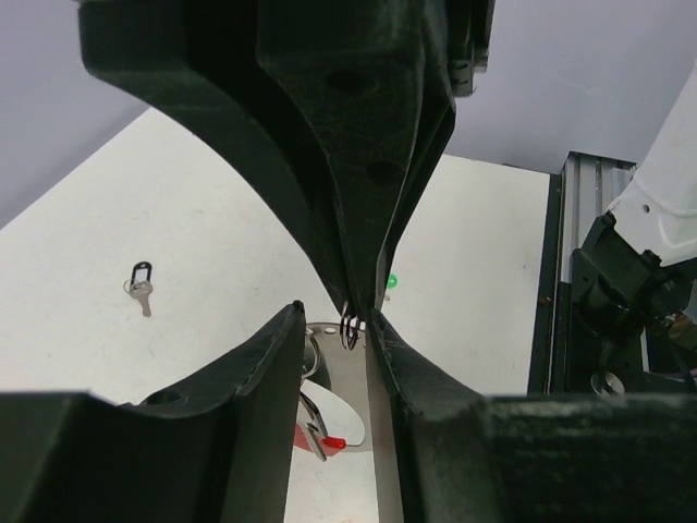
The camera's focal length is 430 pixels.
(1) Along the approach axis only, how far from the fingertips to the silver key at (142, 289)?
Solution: 216 millimeters from the fingertips.
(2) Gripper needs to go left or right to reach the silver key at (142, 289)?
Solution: Easy: left.
